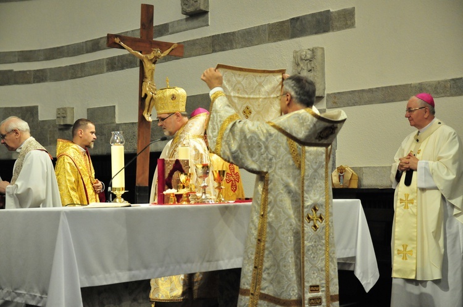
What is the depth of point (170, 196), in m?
3.63
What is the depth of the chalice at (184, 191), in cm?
364.1
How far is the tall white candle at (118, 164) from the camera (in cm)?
347.7
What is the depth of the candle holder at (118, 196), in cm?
345.1
